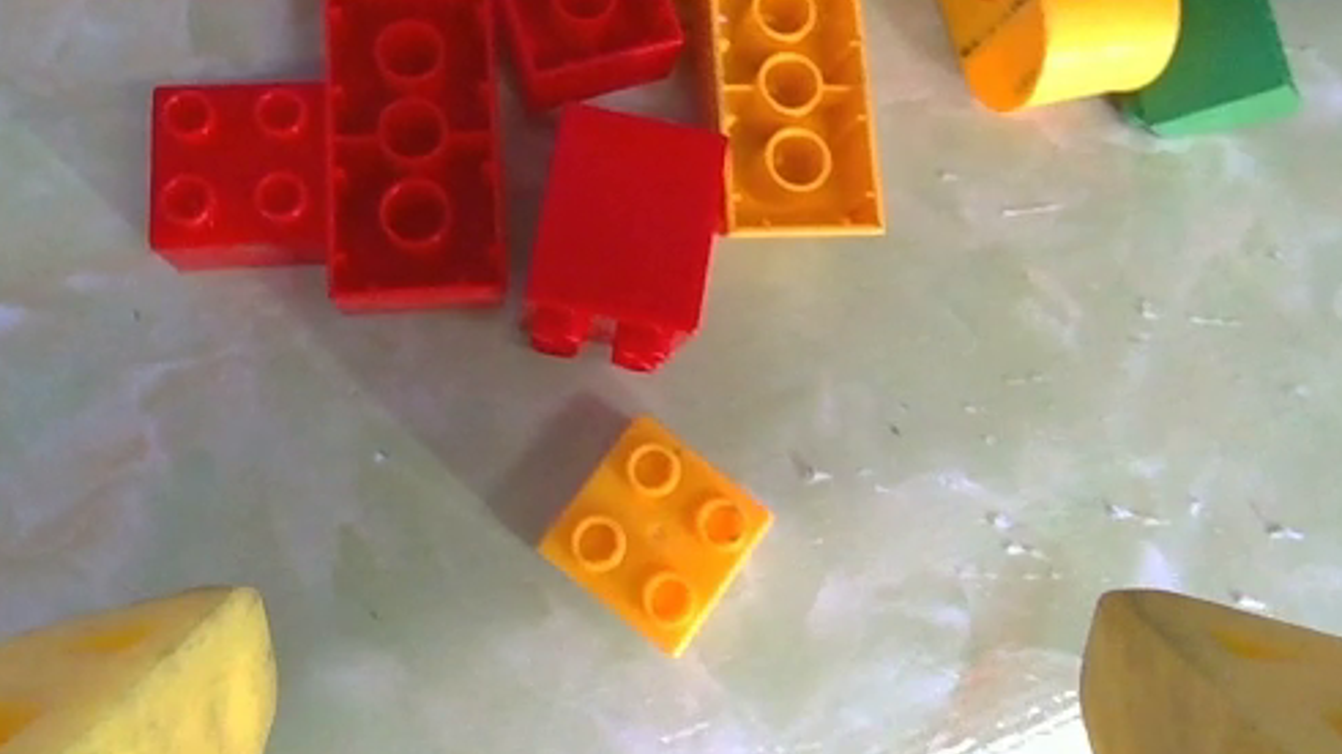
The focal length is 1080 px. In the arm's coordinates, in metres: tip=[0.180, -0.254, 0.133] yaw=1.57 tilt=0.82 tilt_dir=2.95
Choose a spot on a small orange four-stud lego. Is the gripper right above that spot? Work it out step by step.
Small orange four-stud lego: at (657, 534)
Going straight down, the gripper lands at: (568, 567)
Gap right in the picture: about 0.015 m
Gap up in the picture: about 0.006 m
Picture right, in the arm's axes = (cos(yaw), sin(yaw)) = (cos(1.57), sin(1.57)) = (0.001, 1.000)
Picture up, in the arm's axes = (-sin(yaw), cos(yaw)) = (-1.000, 0.001)
Move = gap right * picture right + gap up * picture up = 0.015 * (0.001, 1.000) + 0.006 * (-1.000, 0.001) = (-0.006, 0.015) m
Goal = tip + move = (0.180, -0.254) + (-0.006, 0.015) = (0.174, -0.239) m
Length of the move = sqrt((-0.006)^2 + 0.015^2) = 0.016 m
Lined up (within 0.02 m)? 0.016 < 0.02, so yes
